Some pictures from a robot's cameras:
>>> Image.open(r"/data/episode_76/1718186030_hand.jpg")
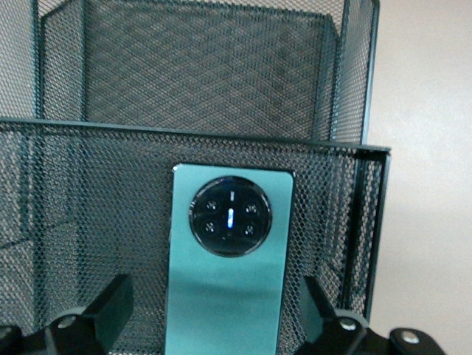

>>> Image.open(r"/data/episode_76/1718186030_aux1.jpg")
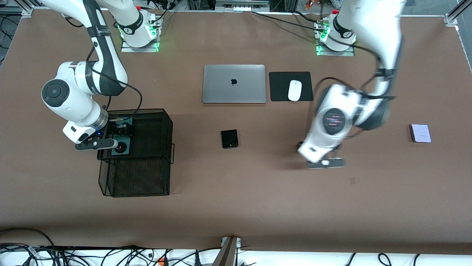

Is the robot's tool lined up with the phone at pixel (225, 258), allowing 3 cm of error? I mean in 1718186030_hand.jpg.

yes

